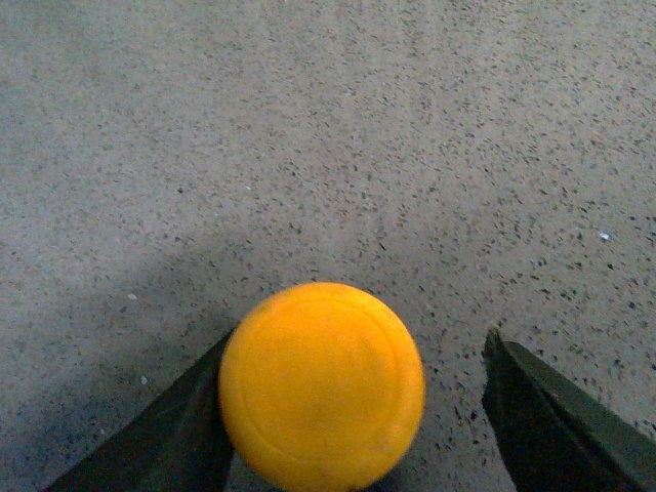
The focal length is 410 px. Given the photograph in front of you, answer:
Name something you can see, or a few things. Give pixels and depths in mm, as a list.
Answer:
- cap (321, 383): 73 mm

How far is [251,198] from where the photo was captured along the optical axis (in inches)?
7.39

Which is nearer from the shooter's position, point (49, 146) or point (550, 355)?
point (550, 355)

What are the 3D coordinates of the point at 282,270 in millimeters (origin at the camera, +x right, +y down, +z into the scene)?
(-18, 7, 164)

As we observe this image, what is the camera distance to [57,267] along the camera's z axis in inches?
7.45

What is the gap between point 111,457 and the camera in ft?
0.200

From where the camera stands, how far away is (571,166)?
16.7 cm

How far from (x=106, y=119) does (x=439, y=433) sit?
0.814 feet

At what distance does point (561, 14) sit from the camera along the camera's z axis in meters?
0.220

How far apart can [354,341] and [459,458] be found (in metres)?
0.068

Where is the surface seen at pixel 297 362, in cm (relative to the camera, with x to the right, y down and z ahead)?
(-0.6, 2.0, 7.5)

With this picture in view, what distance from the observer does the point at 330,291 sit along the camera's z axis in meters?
0.084

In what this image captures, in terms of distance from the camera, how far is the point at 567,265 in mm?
145

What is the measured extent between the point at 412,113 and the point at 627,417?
0.489 ft

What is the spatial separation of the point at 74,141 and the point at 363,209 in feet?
0.602

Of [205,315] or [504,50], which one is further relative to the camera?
[504,50]

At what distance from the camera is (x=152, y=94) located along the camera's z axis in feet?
0.822

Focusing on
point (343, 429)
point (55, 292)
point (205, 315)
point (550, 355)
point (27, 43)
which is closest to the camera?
point (343, 429)
